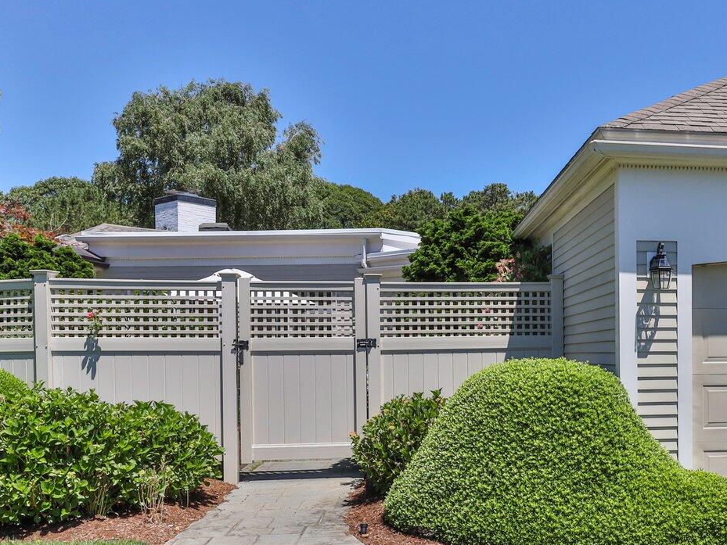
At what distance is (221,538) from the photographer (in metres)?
5.22

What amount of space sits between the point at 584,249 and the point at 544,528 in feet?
10.3

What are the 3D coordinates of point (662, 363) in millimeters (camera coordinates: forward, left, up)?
(5285, -2536, -747)

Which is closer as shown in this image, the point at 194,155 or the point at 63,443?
the point at 63,443

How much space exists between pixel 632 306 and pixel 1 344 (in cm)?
651

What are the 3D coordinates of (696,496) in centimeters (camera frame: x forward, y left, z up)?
(404, -225, -151)

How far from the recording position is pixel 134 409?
646 cm

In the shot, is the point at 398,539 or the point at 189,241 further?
the point at 189,241

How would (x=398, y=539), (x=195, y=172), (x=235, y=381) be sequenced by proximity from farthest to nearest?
(x=195, y=172)
(x=235, y=381)
(x=398, y=539)

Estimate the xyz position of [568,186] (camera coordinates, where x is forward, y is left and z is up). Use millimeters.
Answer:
(6500, -2025, 846)

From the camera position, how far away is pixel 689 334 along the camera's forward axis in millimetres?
5288

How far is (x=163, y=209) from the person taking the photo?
1607 centimetres

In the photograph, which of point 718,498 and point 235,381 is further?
point 235,381

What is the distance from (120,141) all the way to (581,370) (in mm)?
27971

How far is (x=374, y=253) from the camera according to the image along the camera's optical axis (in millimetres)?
12219

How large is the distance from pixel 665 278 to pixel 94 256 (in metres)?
10.3

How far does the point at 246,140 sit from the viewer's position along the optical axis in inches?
1144

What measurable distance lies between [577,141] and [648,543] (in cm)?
368

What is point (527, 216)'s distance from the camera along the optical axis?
322 inches

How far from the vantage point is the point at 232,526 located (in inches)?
219

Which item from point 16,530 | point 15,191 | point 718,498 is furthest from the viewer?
point 15,191

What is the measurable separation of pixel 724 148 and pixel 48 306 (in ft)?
22.4

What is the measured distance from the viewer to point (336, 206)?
35755 millimetres
